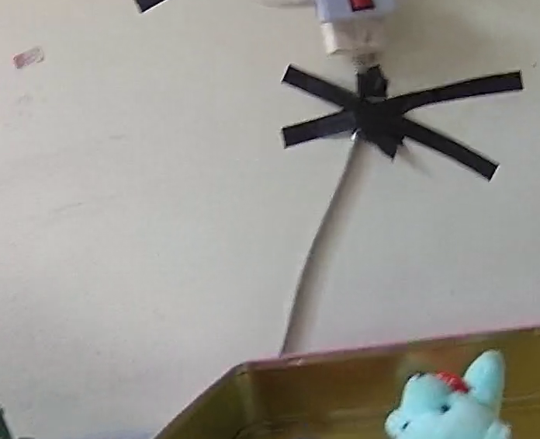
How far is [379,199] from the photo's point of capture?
0.504m

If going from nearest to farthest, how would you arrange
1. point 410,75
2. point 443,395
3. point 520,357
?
point 443,395 → point 520,357 → point 410,75

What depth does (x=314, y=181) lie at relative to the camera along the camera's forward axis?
50.6 cm

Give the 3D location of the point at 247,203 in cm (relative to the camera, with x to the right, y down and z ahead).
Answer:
(-2.0, -1.4, 51.1)

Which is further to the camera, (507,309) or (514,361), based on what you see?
(507,309)

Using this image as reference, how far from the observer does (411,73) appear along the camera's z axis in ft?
1.623

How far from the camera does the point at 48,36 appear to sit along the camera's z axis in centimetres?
50.9

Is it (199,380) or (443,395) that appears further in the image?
(199,380)

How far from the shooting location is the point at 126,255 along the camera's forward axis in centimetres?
52.1

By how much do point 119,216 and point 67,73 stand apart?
146mm

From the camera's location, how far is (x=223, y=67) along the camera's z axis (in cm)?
50.3

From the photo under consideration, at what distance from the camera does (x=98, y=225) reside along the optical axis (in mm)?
520

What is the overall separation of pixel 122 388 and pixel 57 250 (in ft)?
0.484

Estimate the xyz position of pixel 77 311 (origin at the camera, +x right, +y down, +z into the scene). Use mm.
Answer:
(-182, 86, 528)

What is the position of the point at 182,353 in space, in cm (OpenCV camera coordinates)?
(-8.0, 12.4, 52.4)

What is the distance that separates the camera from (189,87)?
0.507 m

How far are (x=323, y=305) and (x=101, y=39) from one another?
0.317 m

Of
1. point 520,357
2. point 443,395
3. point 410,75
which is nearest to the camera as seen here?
point 443,395

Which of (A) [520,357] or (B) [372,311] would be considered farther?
(B) [372,311]

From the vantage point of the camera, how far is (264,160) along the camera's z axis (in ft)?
1.664

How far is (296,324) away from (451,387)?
0.200 meters

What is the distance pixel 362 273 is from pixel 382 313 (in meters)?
0.041

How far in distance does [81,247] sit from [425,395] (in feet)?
1.123
